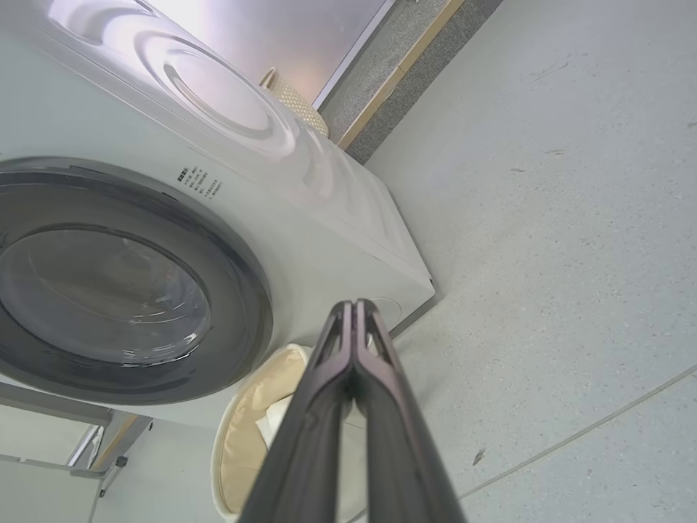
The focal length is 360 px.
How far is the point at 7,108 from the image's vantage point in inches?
13.90

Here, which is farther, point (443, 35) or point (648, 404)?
point (443, 35)

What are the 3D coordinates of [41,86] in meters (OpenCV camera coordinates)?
(-0.308, -0.175, 0.348)

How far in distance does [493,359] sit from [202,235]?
1.467ft

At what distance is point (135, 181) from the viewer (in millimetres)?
411

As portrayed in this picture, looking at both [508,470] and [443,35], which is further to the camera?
[443,35]

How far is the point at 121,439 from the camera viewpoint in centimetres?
190.7

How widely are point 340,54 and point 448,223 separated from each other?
34.53 inches

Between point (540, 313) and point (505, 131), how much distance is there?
41.3 centimetres

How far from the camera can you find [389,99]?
1.071m

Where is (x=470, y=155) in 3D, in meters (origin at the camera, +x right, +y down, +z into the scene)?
(0.271, -0.236, 0.788)

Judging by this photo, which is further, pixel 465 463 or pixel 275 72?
pixel 275 72

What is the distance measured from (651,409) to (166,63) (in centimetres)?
74.2

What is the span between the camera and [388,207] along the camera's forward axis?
2.655 ft

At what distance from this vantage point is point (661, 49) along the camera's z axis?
0.532 metres

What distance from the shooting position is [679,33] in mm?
518

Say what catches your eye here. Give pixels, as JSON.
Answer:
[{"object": "woven bin", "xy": [294, 98]}]

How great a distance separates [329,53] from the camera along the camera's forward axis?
126.0cm
